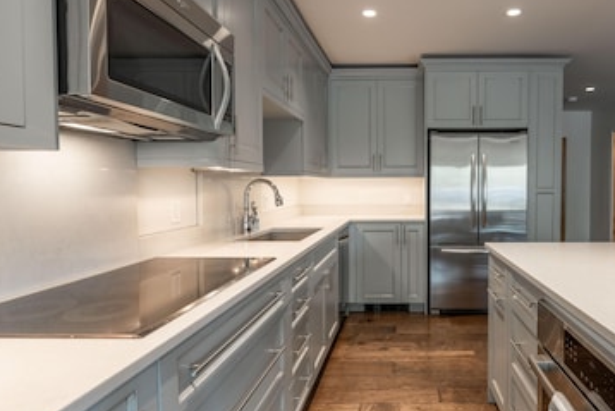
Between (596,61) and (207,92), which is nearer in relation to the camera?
(207,92)

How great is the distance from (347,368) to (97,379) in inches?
94.5

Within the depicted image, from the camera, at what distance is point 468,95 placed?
403 cm

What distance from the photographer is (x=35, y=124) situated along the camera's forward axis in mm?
1056

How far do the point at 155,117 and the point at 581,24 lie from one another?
10.4 ft

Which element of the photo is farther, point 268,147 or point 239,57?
point 268,147

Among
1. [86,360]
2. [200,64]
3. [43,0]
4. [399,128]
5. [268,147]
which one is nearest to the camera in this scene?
[86,360]

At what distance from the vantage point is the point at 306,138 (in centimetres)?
381

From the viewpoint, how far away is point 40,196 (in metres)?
1.55

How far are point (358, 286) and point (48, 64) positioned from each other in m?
3.56

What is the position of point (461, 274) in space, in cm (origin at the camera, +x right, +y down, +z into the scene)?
(143, 63, 402)

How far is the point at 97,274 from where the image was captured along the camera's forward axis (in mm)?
1759

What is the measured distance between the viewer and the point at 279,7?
295 centimetres

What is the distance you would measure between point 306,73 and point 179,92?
94.0 inches

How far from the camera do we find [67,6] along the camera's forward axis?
44.7 inches

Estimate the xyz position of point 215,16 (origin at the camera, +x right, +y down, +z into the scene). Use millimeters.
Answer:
(-345, -771, 2030)

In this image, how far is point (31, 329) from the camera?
3.62ft

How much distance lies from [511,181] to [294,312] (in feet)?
8.79

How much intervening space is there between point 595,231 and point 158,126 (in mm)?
6868

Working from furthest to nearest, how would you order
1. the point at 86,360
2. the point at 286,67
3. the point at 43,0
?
1. the point at 286,67
2. the point at 43,0
3. the point at 86,360

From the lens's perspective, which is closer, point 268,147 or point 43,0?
point 43,0

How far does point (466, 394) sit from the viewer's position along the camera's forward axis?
2.46m

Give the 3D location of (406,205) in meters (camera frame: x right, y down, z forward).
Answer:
(1.10, 0.00, 4.85)
